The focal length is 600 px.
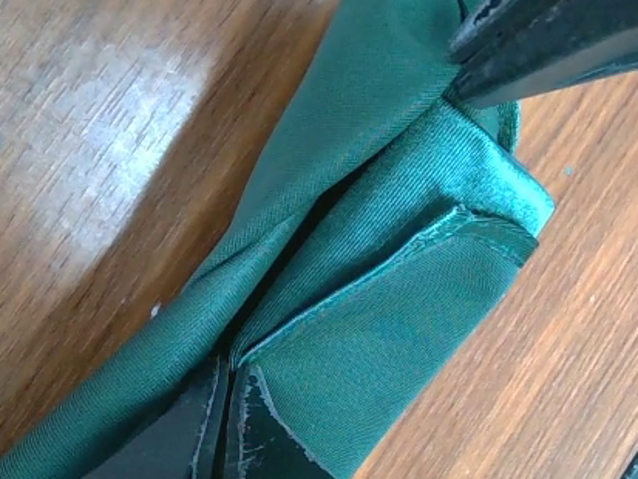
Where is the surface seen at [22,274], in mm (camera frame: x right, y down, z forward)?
(-64, 7, 124)

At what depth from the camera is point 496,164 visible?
0.130 metres

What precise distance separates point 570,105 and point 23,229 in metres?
0.170

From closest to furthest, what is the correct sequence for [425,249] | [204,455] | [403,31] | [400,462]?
1. [204,455]
2. [403,31]
3. [425,249]
4. [400,462]

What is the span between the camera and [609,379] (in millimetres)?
250

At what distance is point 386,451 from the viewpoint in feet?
0.632

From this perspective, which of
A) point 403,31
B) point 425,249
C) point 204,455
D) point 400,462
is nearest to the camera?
point 204,455

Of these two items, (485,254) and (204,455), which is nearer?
(204,455)

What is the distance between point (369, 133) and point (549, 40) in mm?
34

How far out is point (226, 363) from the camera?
0.133m

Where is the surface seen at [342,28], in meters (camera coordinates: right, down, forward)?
(0.004, -0.042, 0.122)

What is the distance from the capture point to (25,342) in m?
0.127

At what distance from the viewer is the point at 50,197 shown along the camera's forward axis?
0.124 m

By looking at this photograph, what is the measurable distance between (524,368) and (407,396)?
0.246ft

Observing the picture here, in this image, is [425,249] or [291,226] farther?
[425,249]

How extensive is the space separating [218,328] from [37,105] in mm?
59

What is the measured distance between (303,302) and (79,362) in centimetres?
5.4

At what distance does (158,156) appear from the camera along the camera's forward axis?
0.444 ft

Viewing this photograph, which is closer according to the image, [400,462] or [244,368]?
[244,368]

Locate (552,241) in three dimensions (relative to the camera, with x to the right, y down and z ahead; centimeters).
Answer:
(7.9, 0.1, 21.3)

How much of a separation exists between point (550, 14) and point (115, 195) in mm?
92

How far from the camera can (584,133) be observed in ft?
0.691

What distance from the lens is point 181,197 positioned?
0.460 ft
